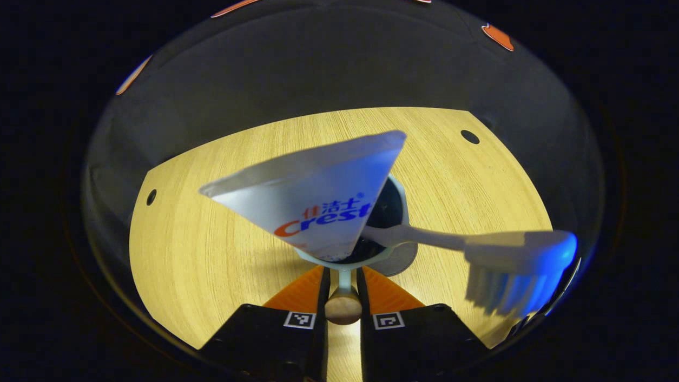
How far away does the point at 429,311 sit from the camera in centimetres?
5.4

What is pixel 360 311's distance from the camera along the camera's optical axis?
0.225 feet

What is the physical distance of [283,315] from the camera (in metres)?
0.056

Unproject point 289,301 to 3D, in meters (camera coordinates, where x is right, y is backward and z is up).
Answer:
(-0.027, -0.072, -0.067)

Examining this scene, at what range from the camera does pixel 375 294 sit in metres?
0.081

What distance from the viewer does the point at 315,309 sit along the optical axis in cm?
6.5

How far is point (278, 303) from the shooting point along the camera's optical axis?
69 mm

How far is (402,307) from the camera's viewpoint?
0.210ft

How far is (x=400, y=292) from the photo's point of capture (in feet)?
0.262
